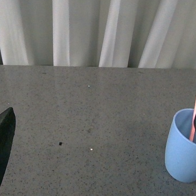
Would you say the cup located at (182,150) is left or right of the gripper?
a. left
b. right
b
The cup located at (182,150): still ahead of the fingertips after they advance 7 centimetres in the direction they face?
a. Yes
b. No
a
